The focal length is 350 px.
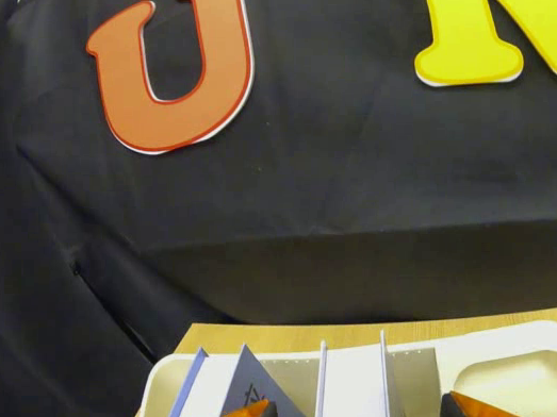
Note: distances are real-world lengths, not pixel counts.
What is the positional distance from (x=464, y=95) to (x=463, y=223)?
16.5 cm

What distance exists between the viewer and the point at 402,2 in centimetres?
27.3

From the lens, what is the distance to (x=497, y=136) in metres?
0.29

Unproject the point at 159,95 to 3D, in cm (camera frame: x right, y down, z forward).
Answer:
(-17.2, -17.9, 42.4)

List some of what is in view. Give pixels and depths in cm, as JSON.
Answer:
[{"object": "white bookshelf", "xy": [533, 347], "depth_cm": 14.9}]

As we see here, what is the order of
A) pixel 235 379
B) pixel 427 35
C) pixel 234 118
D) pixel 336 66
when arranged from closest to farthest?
pixel 235 379
pixel 427 35
pixel 336 66
pixel 234 118

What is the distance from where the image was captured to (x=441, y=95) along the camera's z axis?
0.989 ft

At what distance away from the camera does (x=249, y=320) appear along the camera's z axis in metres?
0.56

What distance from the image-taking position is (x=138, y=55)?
1.338 ft

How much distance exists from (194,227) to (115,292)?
1.124ft

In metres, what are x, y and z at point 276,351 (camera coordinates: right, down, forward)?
(-0.012, 0.247, 0.478)

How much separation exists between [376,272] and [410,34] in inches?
13.03

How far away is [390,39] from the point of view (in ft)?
0.98

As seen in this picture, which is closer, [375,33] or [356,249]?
[375,33]

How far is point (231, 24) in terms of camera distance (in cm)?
34.9

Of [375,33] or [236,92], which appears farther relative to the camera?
[236,92]

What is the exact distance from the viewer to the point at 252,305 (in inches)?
21.18

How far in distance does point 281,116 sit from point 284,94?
0.03 m
